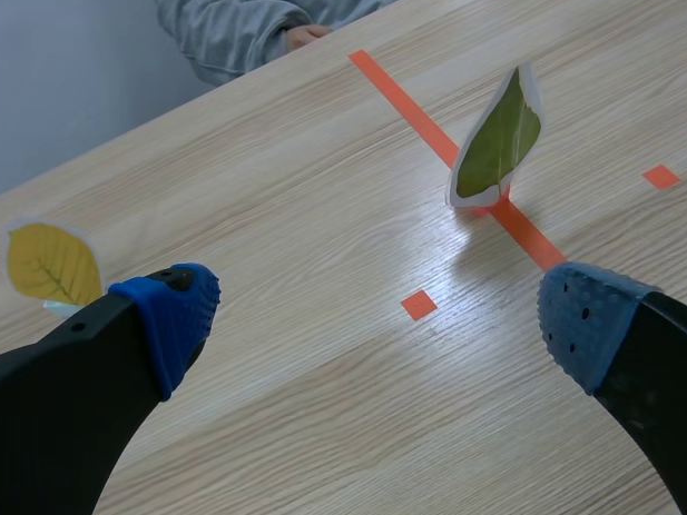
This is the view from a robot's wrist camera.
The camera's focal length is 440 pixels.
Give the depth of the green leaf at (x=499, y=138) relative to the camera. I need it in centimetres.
29.4 cm.

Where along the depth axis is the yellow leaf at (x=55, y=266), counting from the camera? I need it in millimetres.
339 mm.

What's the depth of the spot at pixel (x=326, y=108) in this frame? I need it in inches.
18.8 in.

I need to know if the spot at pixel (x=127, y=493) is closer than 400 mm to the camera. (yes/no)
Yes.

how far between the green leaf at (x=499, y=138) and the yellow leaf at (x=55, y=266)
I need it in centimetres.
34.4 cm.

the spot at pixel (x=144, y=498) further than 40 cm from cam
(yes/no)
No.

